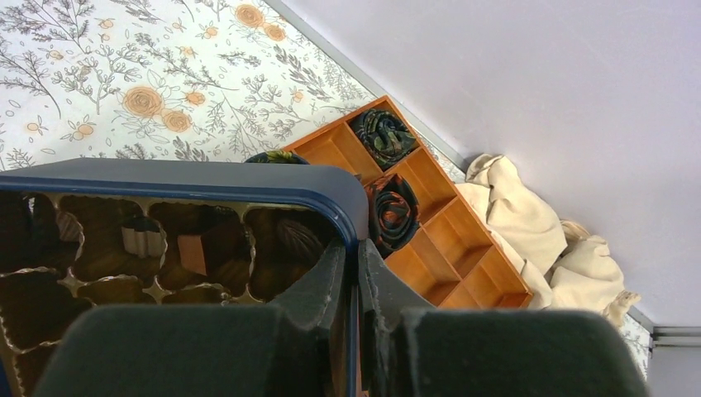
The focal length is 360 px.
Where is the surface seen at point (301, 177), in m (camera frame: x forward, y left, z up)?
(0.147, 0.022, 0.010)

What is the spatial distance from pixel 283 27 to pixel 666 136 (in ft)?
1.70

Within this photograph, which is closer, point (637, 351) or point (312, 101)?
point (312, 101)

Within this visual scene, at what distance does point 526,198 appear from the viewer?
55.6 cm

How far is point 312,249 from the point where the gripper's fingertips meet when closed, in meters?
0.02

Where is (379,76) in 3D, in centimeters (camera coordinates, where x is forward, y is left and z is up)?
(56.2, -4.1, 19.9)

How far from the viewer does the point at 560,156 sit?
1.688 feet

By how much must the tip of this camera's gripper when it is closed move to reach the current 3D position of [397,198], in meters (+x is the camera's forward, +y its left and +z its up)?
(0.270, -0.051, 0.023)

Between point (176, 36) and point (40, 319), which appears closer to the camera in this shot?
point (40, 319)

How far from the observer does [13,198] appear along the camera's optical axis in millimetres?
163

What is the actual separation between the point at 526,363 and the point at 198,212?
0.542 ft

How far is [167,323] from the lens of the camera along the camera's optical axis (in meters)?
0.03

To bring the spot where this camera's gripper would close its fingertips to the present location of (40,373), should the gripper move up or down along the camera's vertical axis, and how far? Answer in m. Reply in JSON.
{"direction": "down", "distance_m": 0.070}

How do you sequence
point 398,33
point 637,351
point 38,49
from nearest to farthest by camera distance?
point 38,49 → point 398,33 → point 637,351

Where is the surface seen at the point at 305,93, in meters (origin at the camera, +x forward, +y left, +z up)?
(0.498, 0.068, 0.153)

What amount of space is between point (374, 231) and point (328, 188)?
0.26m

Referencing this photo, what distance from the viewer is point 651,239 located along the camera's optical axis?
0.54 m

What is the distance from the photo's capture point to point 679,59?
363mm

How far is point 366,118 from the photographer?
0.46 metres

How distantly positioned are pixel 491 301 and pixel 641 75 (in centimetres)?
32.7

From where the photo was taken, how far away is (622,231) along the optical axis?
22.02 inches

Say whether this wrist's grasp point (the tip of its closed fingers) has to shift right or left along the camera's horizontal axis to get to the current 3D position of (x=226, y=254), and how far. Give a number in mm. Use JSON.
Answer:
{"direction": "left", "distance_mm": 59}

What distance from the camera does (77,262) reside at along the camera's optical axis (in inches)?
6.93

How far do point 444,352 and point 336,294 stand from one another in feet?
0.19

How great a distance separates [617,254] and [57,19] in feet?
2.80

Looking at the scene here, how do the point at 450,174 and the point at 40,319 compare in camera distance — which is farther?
the point at 450,174

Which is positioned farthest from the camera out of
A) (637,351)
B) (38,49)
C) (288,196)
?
(637,351)
